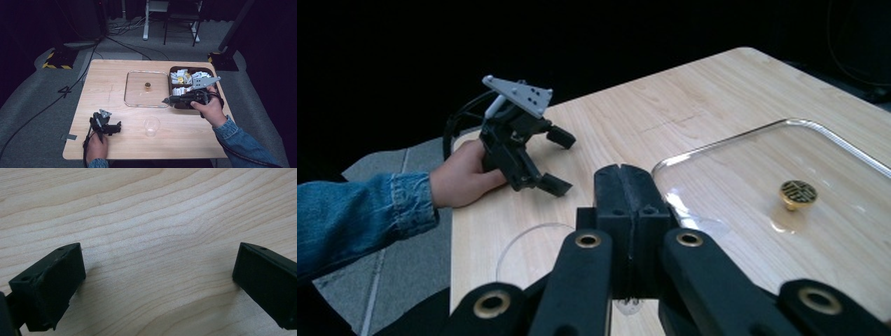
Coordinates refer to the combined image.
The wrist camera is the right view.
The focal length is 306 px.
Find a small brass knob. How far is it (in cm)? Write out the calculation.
Pixel: (798, 192)
Endpoints: (783, 201), (811, 186)
Span in pixels = √((811 - 783)² + (201 - 186)²) = 32 px
Real span ≈ 3.4 cm
Distance = focal length · real span / span in pixels = 306 · 3.4 / 32 = 32.5 cm
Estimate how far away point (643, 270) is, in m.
0.081
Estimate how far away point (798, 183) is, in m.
0.315
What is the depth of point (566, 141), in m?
0.453
